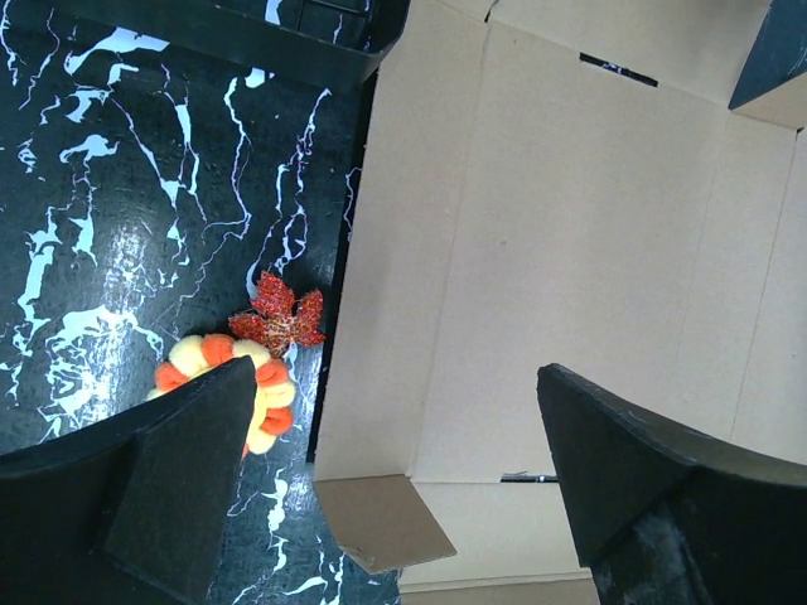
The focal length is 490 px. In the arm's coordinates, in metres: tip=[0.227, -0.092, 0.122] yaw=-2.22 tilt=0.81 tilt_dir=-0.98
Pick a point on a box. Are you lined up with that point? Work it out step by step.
Box: pixel (570, 207)
Spot straight below the gripper: (331, 319)
Gap right in the picture ≈ 0.143 m
Gap up in the picture ≈ 0.062 m
Picture right, in the arm's axes = (cos(yaw), sin(yaw)) = (cos(-2.22), sin(-2.22)) = (-0.605, -0.797)
Picture up, in the arm's axes = (-sin(yaw), cos(yaw)) = (0.797, -0.605)
Move = gap right × picture right + gap up × picture up = 0.143 × (-0.605, -0.797) + 0.062 × (0.797, -0.605) = (-0.037, -0.151) m
Target = tip + move = (0.227, -0.092) + (-0.037, -0.151) = (0.190, -0.243) m
Length of the move = √((-0.037)² + (-0.151)²) = 0.155 m
Lined up (within 0.02 m)? 0.155 ≥ 0.02, so no
